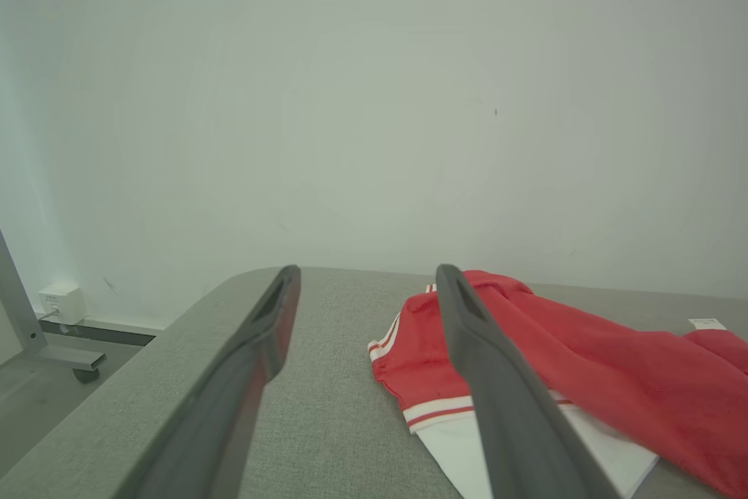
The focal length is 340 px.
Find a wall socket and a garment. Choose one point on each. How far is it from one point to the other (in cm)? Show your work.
Wall socket: pixel (62, 302), depth ≈ 80.2 cm
Garment: pixel (615, 378), depth ≈ 25.7 cm
Difference in the image plane ≈ 94.2 cm
Depth difference = 80.2 − 25.7 = 54.5 cm
Straight-line distance = √(difference in the image plane² + depth difference²) = √(94.2² + 54.5²) = 108.8 cm
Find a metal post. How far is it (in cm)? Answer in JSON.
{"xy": [8, 293], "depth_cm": 66.7}
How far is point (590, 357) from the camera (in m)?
0.282
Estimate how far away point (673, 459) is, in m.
0.218
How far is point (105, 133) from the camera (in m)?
0.680
